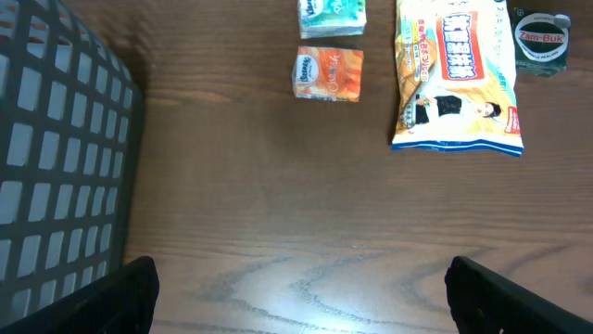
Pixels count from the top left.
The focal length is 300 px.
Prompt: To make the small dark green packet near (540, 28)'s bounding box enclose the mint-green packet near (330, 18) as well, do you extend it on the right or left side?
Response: left

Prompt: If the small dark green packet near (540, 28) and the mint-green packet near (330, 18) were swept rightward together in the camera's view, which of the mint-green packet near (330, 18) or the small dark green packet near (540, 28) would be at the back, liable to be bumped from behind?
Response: the mint-green packet

